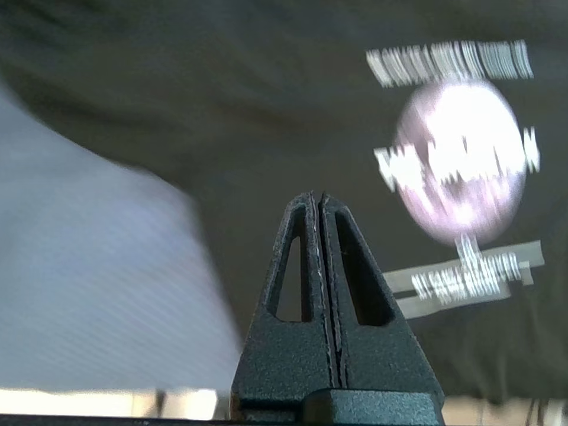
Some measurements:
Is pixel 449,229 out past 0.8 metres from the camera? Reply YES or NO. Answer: NO
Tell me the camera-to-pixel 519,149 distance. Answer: I'd say 0.347 metres.
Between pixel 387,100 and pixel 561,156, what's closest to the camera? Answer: Going with pixel 387,100.
